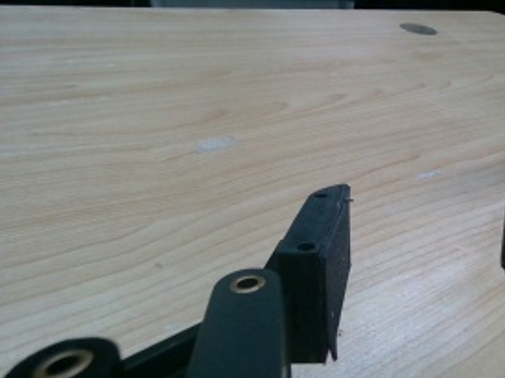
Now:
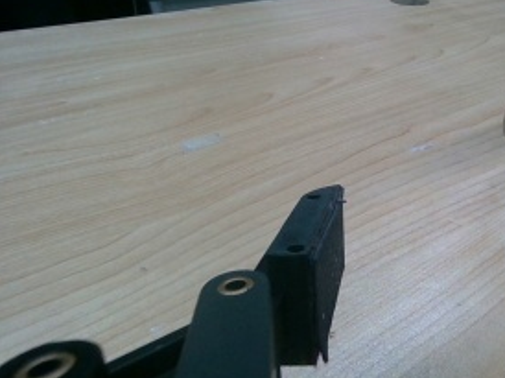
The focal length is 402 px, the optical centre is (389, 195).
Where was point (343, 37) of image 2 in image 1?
[355, 57]
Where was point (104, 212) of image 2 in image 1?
[117, 203]
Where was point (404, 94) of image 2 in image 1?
[414, 120]
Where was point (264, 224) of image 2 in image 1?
[279, 232]
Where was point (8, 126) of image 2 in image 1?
[17, 103]
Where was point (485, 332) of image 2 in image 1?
[490, 359]
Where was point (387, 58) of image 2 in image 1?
[398, 82]
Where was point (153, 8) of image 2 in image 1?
out of view
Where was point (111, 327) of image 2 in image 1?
[126, 321]
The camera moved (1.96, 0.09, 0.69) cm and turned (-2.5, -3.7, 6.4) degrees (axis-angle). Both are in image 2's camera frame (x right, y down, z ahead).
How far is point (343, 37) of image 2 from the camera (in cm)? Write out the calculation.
Match in image 1: (355, 57)
Lens distortion: small
Corrected for the turn = (355, 57) rotated by (2.5, 3.7, -6.4) degrees = (364, 41)
Shift in x = 364 - 343 = 21 px
Pixels from centre = 364 - 389 = -25 px
Depth = (focal length * move right - pixels from centre * move ahead) / shift = (402 * 1.96 - (-25) * 0.69) / 21 = (787.92 - (-17.25)) / 21 = 805.17 / 21 = 38.3 cm
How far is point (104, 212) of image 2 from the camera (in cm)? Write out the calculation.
Match in image 1: (117, 203)
Lens distortion: small
Corrected for the turn = (117, 203) rotated by (2.5, 3.7, -6.4) degrees = (155, 213)
Shift in x = 155 - 104 = 51 px
Pixels from centre = 155 - 389 = -234 px
Depth = (focal length * move right - pixels from centre * move ahead) / shift = (402 * 1.96 - (-234) * 0.69) / 51 = (787.92 - (-161.46)) / 51 = 949.38 / 51 = 18.6 cm
